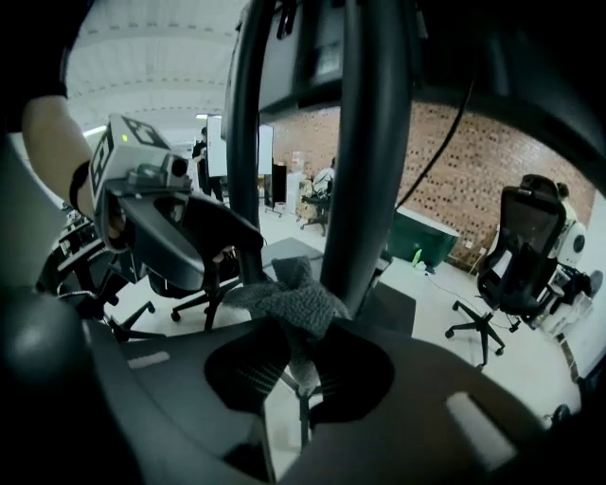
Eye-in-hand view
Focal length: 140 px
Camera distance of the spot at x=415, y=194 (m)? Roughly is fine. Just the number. 1.8
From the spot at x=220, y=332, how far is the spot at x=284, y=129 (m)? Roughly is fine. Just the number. 4.2
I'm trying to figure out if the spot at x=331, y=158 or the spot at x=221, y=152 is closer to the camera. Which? spot at x=221, y=152
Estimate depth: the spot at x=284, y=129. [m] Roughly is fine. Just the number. 3.1
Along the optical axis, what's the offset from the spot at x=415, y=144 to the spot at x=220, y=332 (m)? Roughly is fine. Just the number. -1.5
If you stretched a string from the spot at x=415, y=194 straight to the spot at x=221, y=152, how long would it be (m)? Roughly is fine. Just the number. 3.0
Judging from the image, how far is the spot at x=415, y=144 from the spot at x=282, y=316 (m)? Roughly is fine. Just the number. 2.6
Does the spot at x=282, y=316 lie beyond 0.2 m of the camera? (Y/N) N
